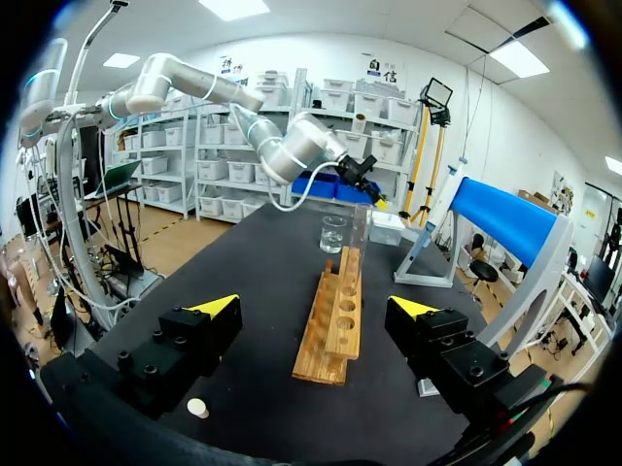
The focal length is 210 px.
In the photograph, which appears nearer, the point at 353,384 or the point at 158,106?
the point at 353,384

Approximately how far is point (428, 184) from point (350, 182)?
2077mm

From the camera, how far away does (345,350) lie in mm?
177

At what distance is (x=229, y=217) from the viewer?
2227 mm

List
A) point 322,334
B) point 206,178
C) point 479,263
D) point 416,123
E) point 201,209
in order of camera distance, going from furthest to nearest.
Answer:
point 201,209
point 206,178
point 416,123
point 479,263
point 322,334

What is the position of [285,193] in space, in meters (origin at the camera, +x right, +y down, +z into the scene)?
(-0.300, -0.339, 2.025)

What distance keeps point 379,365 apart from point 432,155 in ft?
8.136

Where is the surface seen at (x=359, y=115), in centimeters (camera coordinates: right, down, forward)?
(36.6, -93.9, 150.4)

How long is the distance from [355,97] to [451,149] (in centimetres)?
138.4

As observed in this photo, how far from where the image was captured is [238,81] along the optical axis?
2.100 meters

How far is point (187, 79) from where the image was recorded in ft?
1.321

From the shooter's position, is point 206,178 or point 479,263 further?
point 206,178

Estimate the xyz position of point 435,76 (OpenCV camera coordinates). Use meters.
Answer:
(1.493, -1.873, 1.680)

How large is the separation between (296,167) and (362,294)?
351mm

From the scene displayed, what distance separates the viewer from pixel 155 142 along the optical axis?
2122 mm

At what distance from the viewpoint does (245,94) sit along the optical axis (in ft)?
1.833

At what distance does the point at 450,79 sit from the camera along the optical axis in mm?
1640

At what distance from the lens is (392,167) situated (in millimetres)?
1763

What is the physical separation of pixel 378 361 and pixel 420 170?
2.390 metres

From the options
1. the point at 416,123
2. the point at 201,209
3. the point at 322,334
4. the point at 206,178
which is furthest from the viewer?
the point at 201,209

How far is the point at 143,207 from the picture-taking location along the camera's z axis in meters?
2.521

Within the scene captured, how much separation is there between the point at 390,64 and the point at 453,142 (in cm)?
122.5
